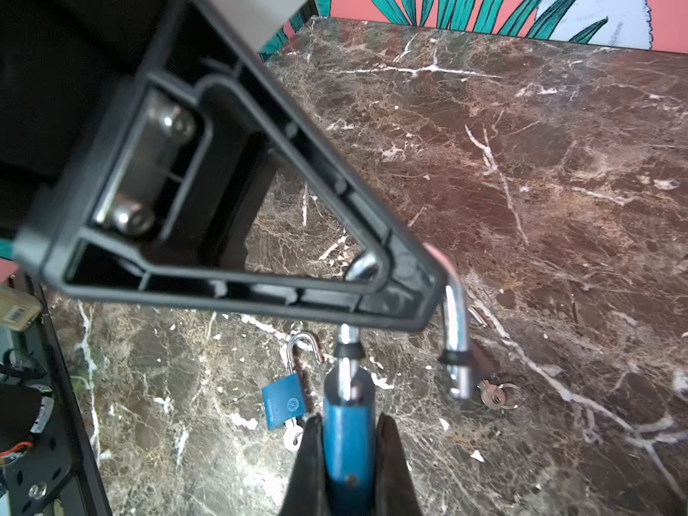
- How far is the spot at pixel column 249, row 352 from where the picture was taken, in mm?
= 302
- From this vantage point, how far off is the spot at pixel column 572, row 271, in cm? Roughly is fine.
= 25
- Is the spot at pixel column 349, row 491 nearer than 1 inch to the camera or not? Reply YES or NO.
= NO
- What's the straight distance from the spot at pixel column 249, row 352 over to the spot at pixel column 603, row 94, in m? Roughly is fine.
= 0.47
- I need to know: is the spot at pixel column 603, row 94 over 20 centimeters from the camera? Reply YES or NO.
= YES
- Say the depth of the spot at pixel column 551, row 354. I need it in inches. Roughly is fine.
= 9
